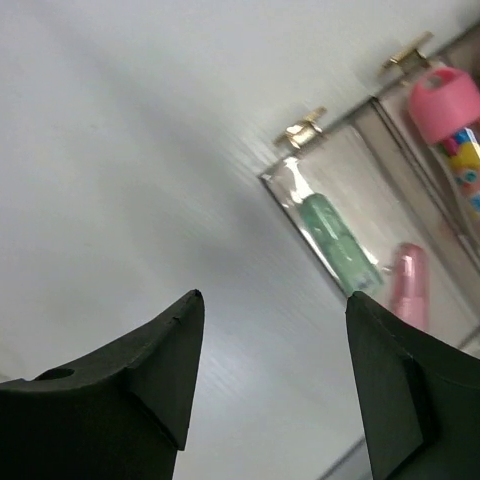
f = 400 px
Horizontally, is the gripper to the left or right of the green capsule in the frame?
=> left
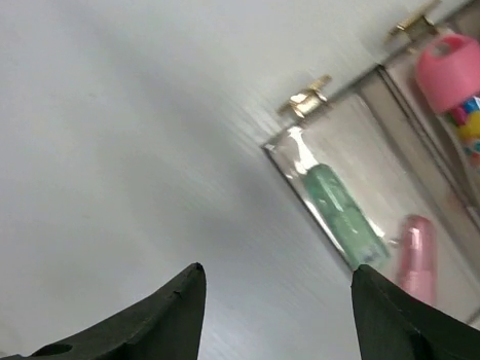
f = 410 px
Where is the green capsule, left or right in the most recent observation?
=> right
